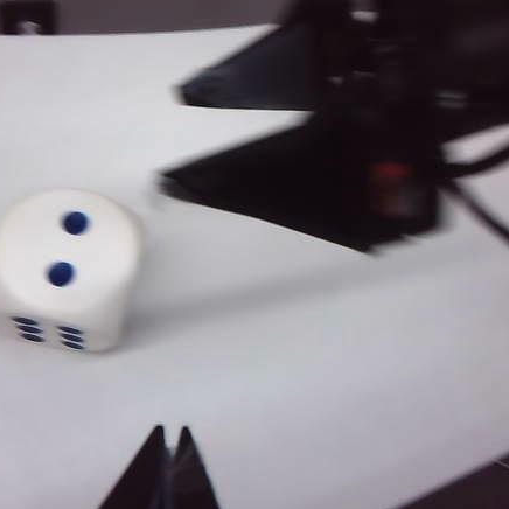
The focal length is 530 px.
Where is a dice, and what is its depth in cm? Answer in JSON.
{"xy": [65, 267], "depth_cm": 29.6}
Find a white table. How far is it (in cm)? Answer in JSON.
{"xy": [363, 362], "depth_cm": 40.2}
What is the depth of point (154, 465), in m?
0.09
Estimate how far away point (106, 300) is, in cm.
29.7
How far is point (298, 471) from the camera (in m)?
0.36
